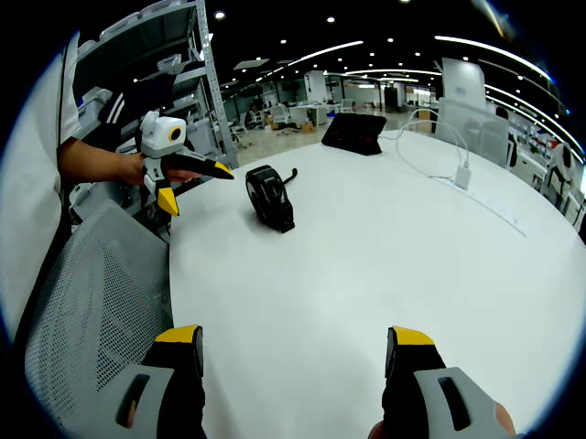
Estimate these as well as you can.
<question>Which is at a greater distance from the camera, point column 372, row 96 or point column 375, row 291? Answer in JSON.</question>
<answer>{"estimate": "point column 372, row 96"}</answer>
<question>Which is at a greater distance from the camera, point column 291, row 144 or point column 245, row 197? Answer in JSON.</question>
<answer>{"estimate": "point column 291, row 144"}</answer>
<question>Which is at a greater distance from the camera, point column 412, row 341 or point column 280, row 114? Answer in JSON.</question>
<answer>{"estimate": "point column 280, row 114"}</answer>
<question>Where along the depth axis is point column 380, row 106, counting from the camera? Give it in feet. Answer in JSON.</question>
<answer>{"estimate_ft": 14.3}</answer>
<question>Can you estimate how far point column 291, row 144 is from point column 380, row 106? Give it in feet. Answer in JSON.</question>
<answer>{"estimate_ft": 11.2}</answer>
